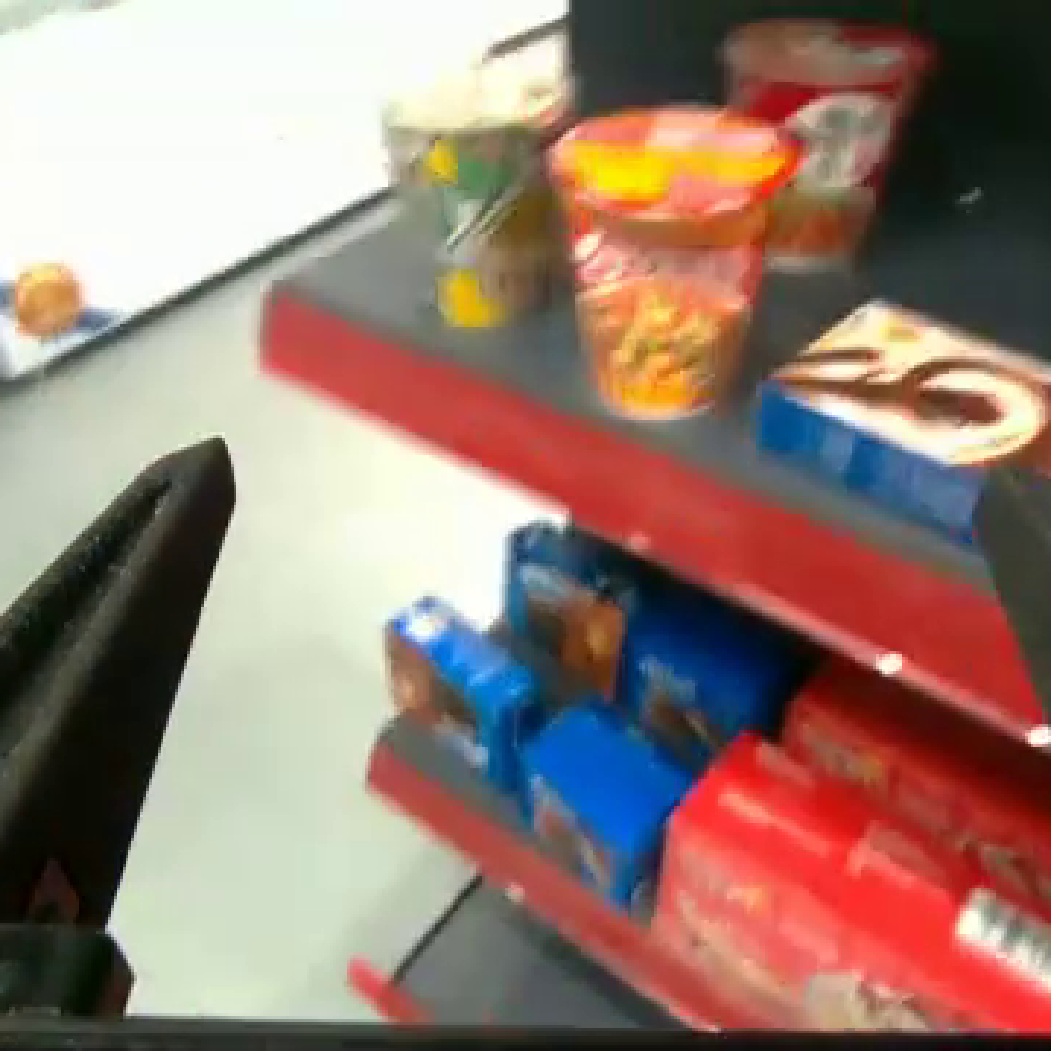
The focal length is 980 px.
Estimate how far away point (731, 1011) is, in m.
0.64
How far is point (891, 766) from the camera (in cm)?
62.4
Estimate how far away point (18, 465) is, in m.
2.13
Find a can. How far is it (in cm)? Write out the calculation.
Location: (465, 126)
Edge pixels: (461, 75), (489, 324)
Span in the image = √((489 − 461)² + (324 − 75)²) = 251 px
Physical span ≈ 11.5 cm
Depth = focal length × physical span ÷ span in the image = 980 × 11.5 ÷ 251 = 44.9 cm
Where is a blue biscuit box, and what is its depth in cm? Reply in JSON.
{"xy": [608, 786], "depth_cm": 68.1}
